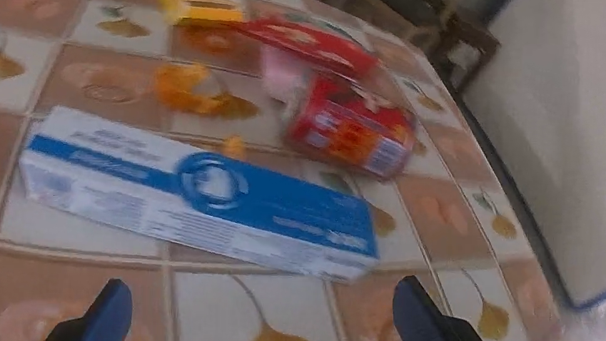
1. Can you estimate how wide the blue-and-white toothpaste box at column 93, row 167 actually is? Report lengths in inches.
about 2.1 in
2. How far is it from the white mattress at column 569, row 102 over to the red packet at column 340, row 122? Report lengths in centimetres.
about 167.5 cm
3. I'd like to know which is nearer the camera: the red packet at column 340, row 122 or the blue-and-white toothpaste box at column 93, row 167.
the blue-and-white toothpaste box
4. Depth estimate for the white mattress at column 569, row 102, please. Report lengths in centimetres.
about 127.6 cm
